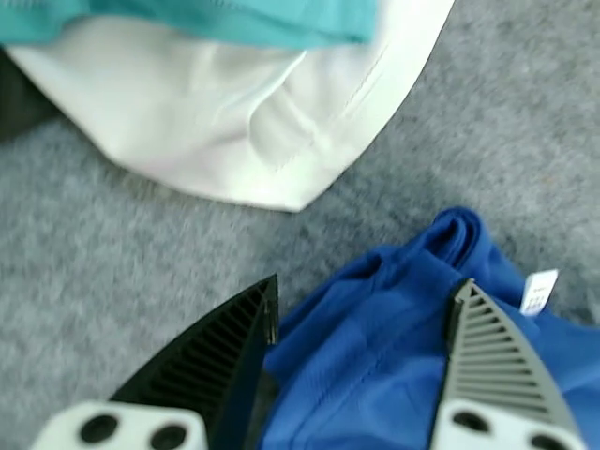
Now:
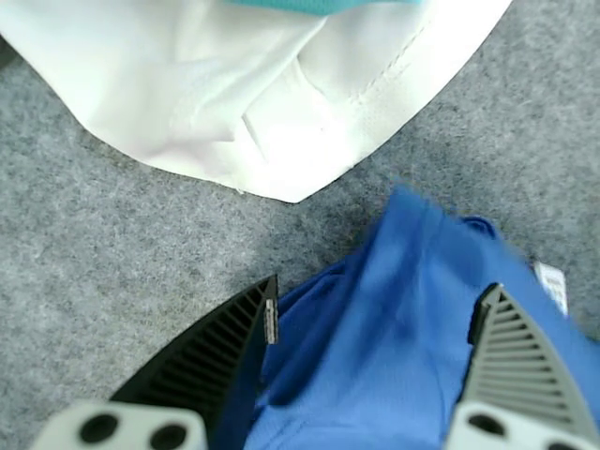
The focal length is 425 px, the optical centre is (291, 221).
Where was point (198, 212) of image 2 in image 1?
[211, 232]
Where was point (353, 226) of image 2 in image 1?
[350, 229]
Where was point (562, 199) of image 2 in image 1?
[519, 183]
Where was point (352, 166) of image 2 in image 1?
[340, 173]
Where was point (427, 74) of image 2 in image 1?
[389, 92]
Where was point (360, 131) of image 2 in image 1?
[343, 143]
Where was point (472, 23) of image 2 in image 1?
[415, 51]
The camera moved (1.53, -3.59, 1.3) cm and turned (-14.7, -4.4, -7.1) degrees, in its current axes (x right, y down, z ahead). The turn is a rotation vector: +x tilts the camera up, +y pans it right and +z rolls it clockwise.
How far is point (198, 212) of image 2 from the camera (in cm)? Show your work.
Match in image 1: (211, 232)
Lens distortion: small
With the camera's turn undone = (211, 232) rotated by (14.7, 4.4, 7.1) degrees = (249, 114)
Parallax in y = 114 - 212 = -98 px
Pixels from centre = 114 - 221 = -107 px
Depth = (focal length * move down - pixels from centre * move ahead) / parallax = (425 * (-3.59) - (-107) * 1.3) / (-98) = (-1525.75 - (-139.1)) / (-98) = -1386.65 / (-98) = 14.1 cm
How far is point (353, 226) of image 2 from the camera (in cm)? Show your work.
Match in image 1: (350, 229)
Lens distortion: small
With the camera's turn undone = (350, 229) rotated by (14.7, 4.4, 7.1) degrees = (391, 127)
Parallax in y = 127 - 226 = -99 px
Pixels from centre = 127 - 221 = -94 px
Depth = (focal length * move down - pixels from centre * move ahead) / parallax = (425 * (-3.59) - (-94) * 1.3) / (-99) = (-1525.75 - (-122.2)) / (-99) = -1403.55 / (-99) = 14.2 cm
